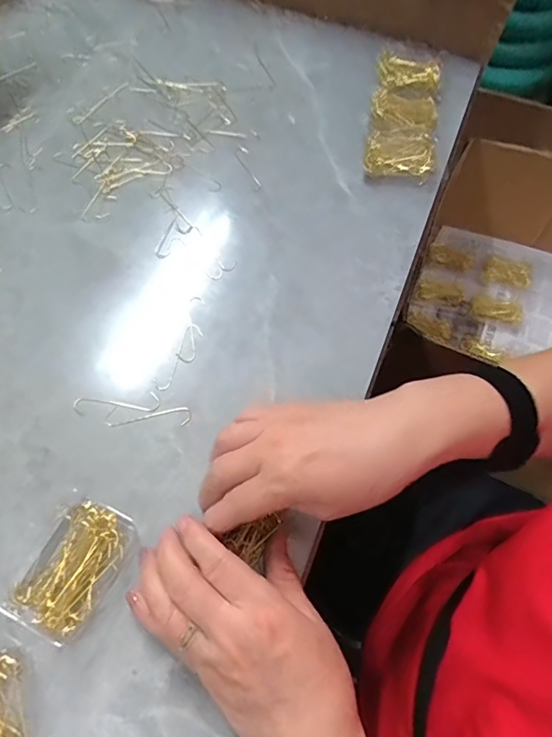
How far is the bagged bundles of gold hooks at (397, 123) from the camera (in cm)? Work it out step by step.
Edge pixels: (403, 54), (395, 176)
Real size: about 12.9 cm
Size in pixels = sqrt((403 - 395)^2 + (176 - 54)^2) = 122 px
Focal length: about 480 px
Depth = focal length * real size / size in pixels = 480 * 12.9 / 122 = 50.8 cm
